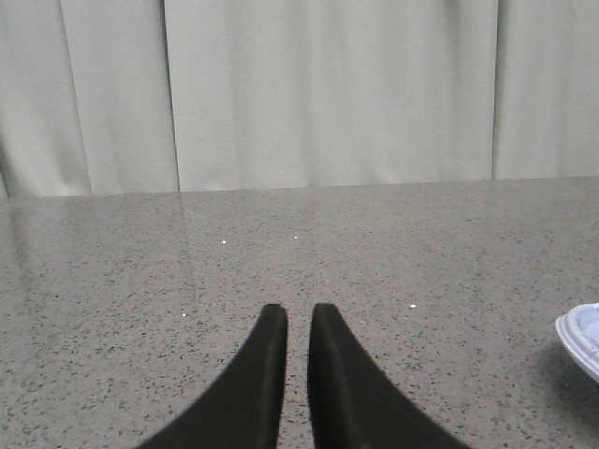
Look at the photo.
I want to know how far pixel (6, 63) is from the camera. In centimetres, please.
55.8 centimetres
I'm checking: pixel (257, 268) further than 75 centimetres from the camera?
No
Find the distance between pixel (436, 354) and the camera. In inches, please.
10.9 inches
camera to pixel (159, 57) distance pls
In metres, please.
0.557 metres
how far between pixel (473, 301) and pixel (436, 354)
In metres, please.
0.073 metres
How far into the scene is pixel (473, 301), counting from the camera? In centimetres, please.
33.2 centimetres
